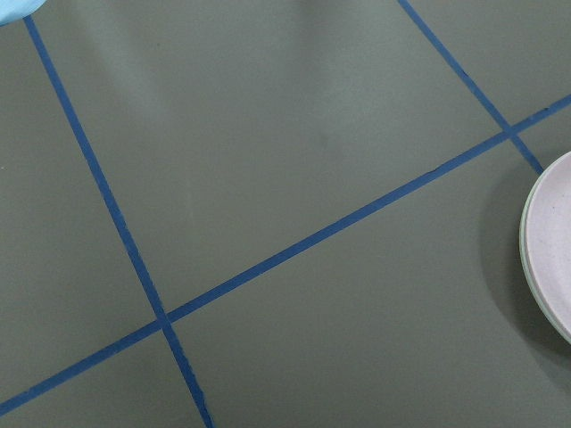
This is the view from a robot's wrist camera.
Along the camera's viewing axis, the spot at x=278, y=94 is 459 millimetres out.
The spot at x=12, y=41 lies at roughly 481 millimetres from the camera.
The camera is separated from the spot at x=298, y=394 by 369 millimetres.
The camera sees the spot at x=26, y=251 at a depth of 408 millimetres.
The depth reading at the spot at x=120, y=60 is 473 millimetres.
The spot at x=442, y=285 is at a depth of 396 millimetres.
